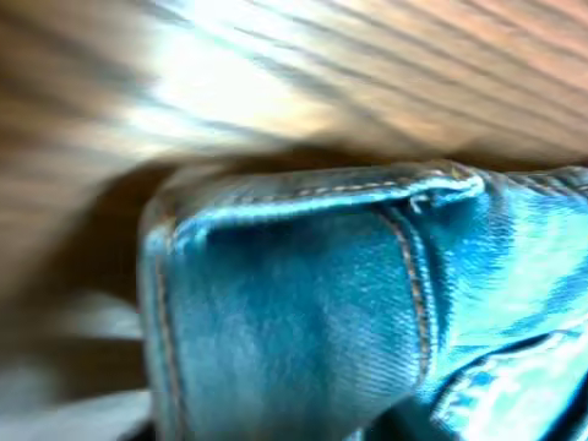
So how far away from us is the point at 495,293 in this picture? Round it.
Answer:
4 in or so.
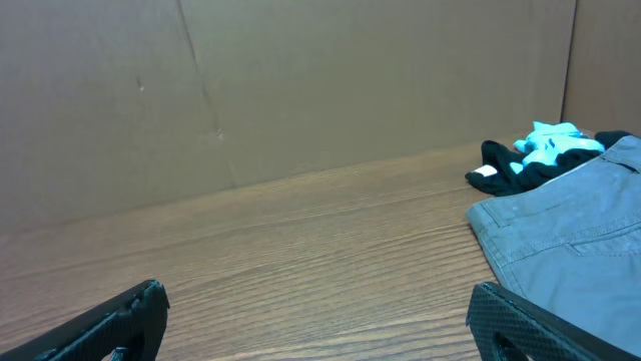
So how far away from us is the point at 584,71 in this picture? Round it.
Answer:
24 in or so.
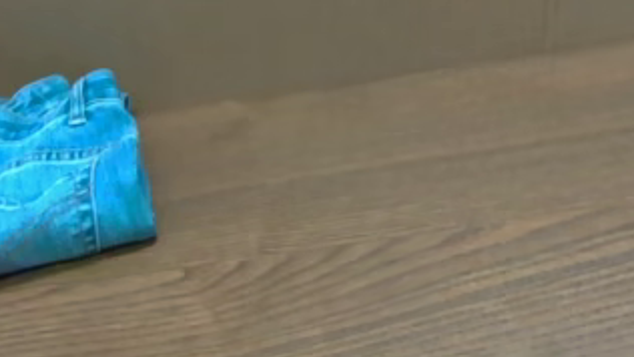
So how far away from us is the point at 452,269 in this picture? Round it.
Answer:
14 in or so.
